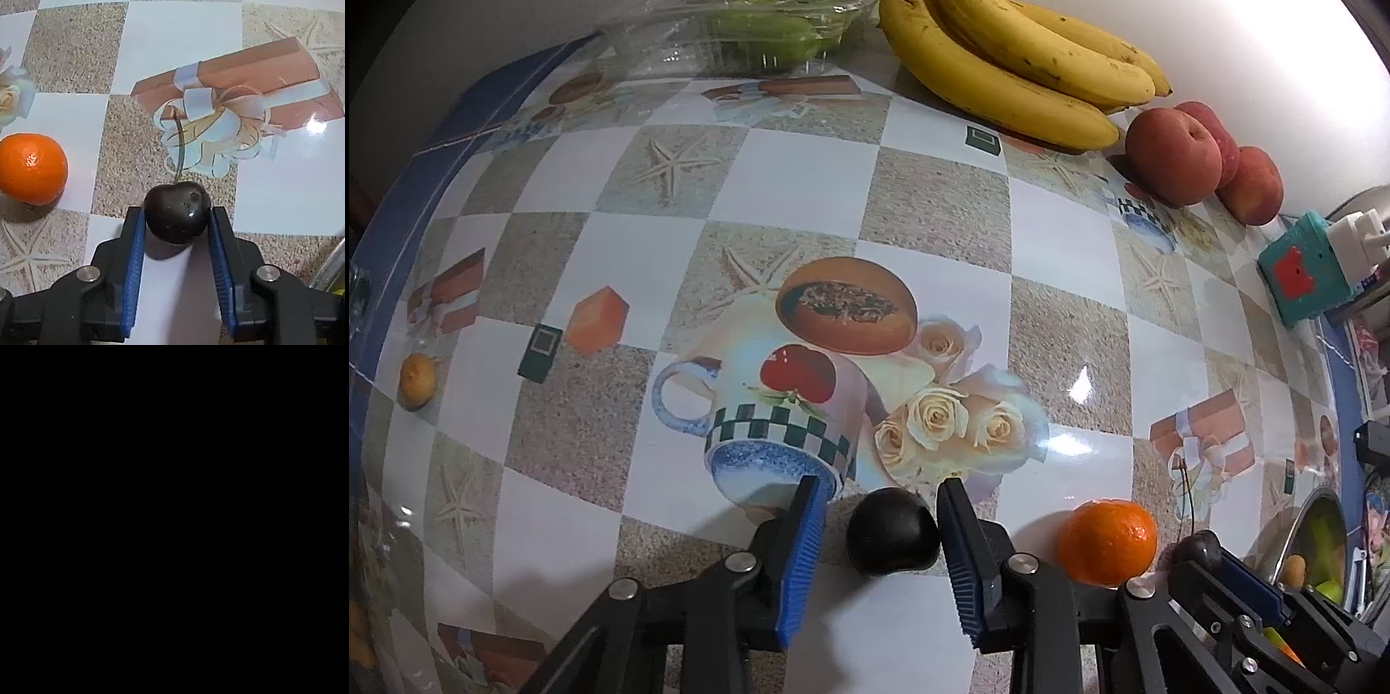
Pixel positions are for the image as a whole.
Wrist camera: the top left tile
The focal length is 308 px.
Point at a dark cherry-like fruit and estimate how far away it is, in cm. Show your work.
Location: (176, 211)
Edge pixels: (175, 182), (180, 245)
Apparent size = √((180 - 175)² + (245 - 182)²) = 63 px
Actual size ≈ 2.5 cm
Distance = focal length · actual size / apparent size = 308 · 2.5 / 63 = 12.2 cm
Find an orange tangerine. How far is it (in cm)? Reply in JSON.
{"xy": [27, 163], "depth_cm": 11.8}
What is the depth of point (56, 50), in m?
0.172
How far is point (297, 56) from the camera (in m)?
0.147
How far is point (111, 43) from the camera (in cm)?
16.6
